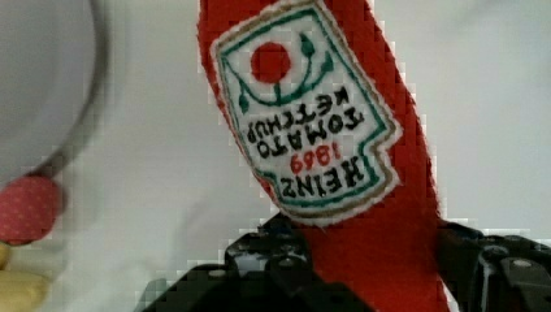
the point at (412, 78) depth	30.4 cm
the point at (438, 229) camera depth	15.2 cm
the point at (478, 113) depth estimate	29.4 cm
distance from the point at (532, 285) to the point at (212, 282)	7.7 cm
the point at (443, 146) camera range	29.2 cm
